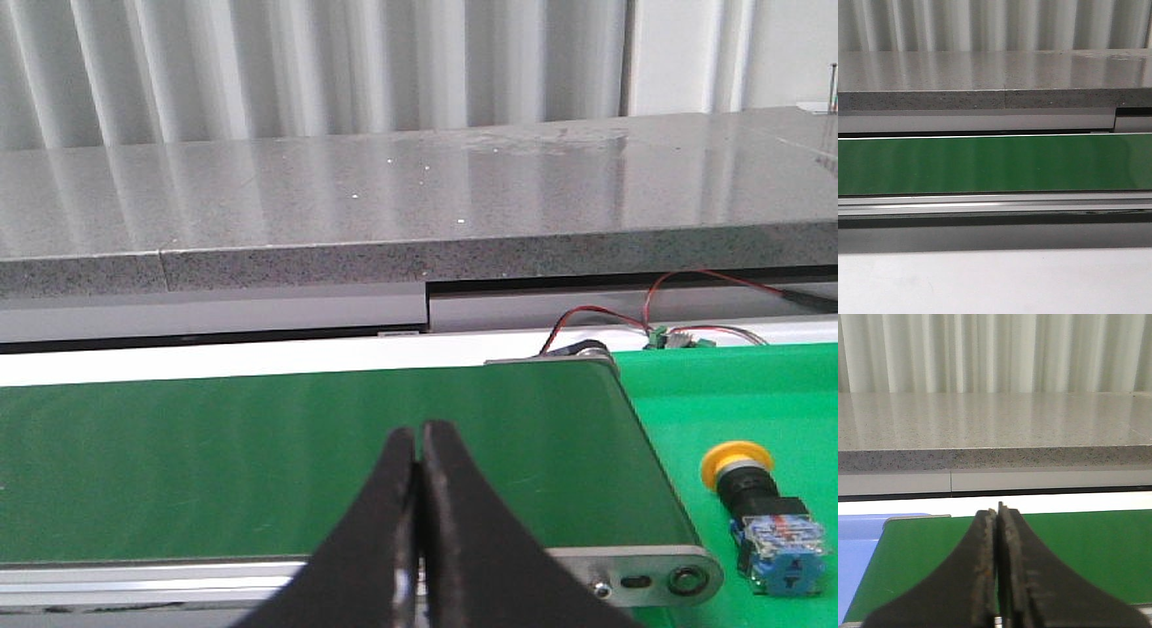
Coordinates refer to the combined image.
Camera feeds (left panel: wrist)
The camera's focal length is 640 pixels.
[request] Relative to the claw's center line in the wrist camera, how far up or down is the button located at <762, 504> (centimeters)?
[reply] 13.9 down
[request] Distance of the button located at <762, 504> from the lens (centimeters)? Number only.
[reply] 32.5
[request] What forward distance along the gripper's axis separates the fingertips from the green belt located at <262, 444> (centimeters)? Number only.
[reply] 18.7
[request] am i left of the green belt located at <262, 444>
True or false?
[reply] False.
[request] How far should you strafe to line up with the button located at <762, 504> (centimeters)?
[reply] 17.0 to the right
